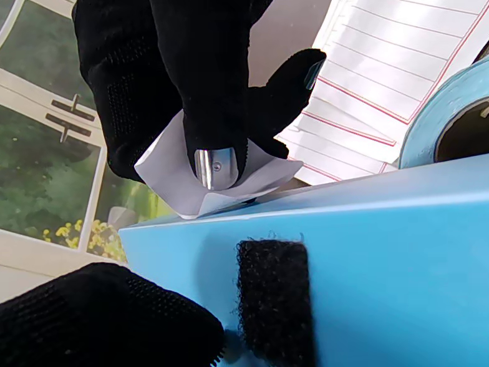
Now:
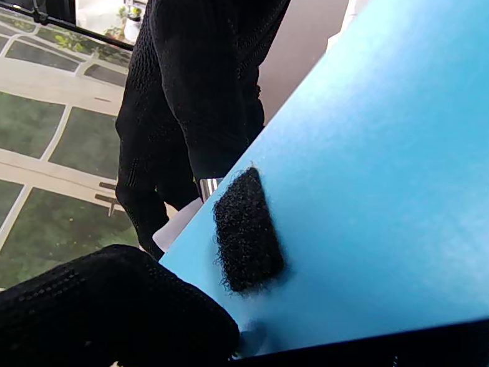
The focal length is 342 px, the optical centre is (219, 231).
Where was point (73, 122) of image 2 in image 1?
[25, 18]
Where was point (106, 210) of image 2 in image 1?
[59, 134]
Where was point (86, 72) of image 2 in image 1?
out of view
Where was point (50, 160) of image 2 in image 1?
out of view
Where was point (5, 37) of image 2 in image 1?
out of view
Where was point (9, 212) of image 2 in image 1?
out of view
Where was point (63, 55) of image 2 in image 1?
out of view
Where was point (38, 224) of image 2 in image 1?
out of view
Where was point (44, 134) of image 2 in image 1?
out of view
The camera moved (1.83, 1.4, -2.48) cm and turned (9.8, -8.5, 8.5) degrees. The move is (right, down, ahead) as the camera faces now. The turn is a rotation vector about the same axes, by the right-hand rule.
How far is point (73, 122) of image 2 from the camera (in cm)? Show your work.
In image 1: (25, 18)
Lens distortion: small
With the camera's turn undone = (25, 18) rotated by (-9.8, 8.5, -8.5) degrees = (78, 125)
Shift in x = 78 - 73 = 5 px, too small to triangulate
Estimated depth ≈ 75.8 cm
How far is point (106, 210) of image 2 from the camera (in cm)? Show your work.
In image 1: (59, 134)
Lens distortion: small
With the camera's turn undone = (59, 134) rotated by (-9.8, 8.5, -8.5) degrees = (113, 217)
Shift in x = 113 - 106 = 7 px, too small to triangulate
Estimated depth ≈ 62.1 cm
